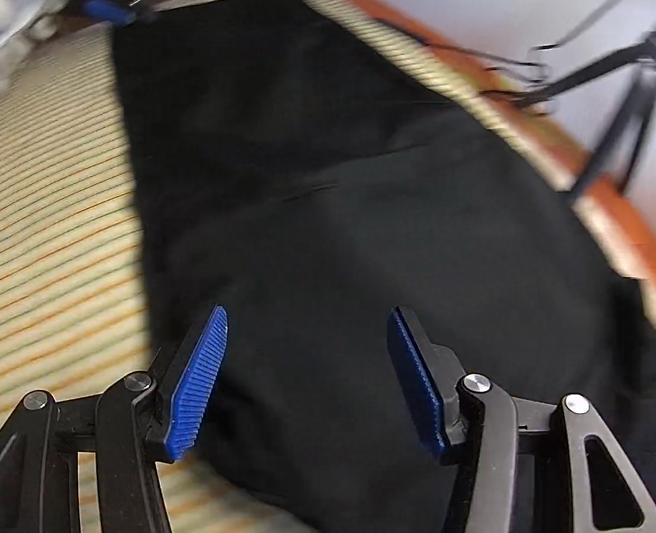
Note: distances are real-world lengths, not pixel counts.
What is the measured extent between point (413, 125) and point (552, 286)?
0.479ft

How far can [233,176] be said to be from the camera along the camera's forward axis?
0.646 feet

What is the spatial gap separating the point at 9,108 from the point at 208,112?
197mm

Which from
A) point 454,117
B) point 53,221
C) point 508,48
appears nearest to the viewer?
point 53,221

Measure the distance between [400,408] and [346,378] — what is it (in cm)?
2.8

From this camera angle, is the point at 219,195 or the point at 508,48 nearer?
the point at 219,195

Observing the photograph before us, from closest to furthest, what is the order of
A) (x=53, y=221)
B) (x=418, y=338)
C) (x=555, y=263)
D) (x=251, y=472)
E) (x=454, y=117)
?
(x=418, y=338), (x=251, y=472), (x=53, y=221), (x=555, y=263), (x=454, y=117)

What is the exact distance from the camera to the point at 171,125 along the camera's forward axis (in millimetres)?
210

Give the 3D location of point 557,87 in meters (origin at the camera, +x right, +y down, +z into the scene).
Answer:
(0.214, -0.153, 0.253)

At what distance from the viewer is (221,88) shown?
234 mm

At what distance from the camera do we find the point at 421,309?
0.582 ft

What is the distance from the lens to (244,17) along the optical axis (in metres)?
0.294

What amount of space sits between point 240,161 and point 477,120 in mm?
185

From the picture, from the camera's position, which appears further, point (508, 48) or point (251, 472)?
point (508, 48)

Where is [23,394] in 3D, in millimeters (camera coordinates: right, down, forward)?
(-145, 70, 123)

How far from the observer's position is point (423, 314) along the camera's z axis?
0.176 m

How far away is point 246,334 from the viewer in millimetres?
157

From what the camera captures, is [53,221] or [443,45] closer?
[53,221]

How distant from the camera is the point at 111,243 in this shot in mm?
169

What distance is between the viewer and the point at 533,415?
7.2 centimetres

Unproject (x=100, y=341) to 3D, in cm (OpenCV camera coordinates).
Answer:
(-10.6, 3.9, 14.6)

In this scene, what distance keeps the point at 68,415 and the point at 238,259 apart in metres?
0.118

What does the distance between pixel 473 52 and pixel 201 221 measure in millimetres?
368
